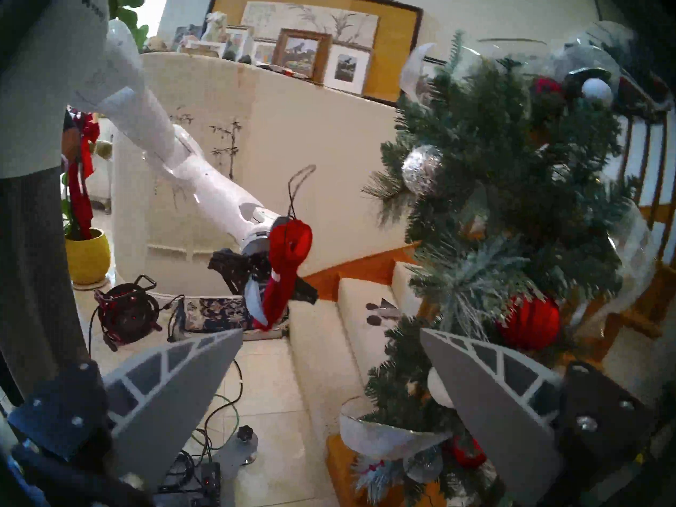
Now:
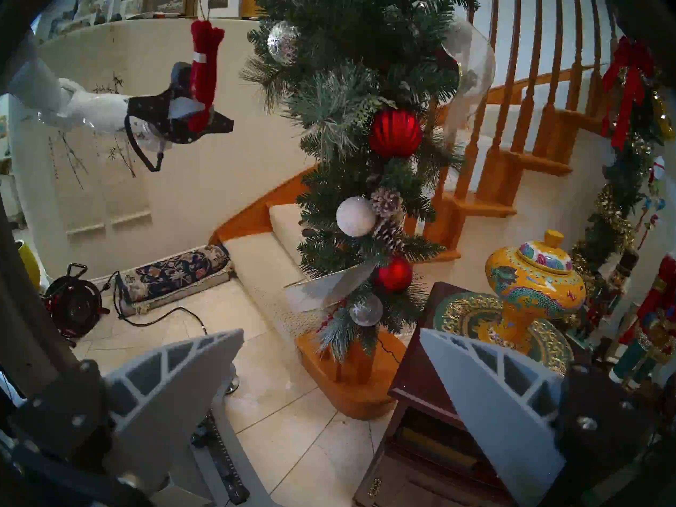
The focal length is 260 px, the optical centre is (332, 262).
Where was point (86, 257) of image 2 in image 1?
[159, 273]
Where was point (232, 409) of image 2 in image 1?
[241, 484]
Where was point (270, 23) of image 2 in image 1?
[408, 136]
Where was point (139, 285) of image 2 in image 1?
[198, 317]
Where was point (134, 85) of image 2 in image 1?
[253, 138]
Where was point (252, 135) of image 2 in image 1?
[347, 213]
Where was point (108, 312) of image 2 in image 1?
[160, 330]
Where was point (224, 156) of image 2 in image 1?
[314, 221]
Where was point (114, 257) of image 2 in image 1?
[186, 281]
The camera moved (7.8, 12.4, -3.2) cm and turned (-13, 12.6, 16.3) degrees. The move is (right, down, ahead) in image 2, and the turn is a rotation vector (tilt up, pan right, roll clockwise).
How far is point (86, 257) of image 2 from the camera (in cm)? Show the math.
In image 1: (159, 273)
Lens distortion: too large to triangulate
Depth by eye: about 129.9 cm
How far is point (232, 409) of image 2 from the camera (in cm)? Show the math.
In image 1: (241, 484)
Lens distortion: too large to triangulate
Depth by eye: about 96.6 cm
